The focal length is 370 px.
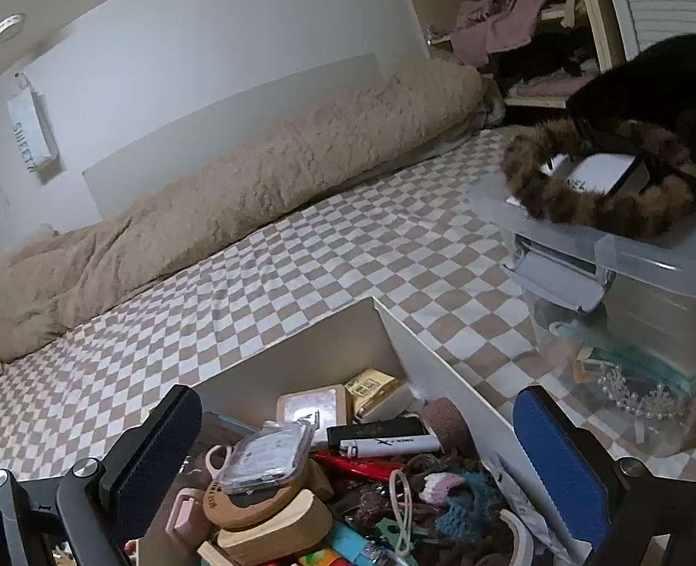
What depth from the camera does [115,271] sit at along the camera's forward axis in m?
0.927

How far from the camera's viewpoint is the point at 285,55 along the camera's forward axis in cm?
110.1

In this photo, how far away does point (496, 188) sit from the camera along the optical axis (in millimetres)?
289

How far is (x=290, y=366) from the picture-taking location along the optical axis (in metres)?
0.350

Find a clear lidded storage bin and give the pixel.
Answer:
(649, 313)

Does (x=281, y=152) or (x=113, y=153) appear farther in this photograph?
(x=113, y=153)

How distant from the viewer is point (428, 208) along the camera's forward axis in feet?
2.455

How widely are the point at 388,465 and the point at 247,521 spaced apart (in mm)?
109

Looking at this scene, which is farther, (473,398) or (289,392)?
(289,392)

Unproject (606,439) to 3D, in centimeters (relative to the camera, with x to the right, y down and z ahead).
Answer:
(22.2, 13.6, 24.1)

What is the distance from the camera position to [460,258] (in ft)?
1.816

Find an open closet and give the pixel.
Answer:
(529, 27)

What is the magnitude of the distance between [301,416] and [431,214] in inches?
20.16

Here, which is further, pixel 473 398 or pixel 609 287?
pixel 473 398

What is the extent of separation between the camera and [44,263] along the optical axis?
0.883 metres

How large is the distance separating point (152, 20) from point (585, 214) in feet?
4.504

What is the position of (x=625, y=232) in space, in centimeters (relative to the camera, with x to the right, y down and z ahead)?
(15.5, -2.9, 16.3)

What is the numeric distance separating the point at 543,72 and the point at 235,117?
3.382 feet

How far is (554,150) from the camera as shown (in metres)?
0.239

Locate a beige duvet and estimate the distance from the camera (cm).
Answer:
(236,205), 93.7 cm
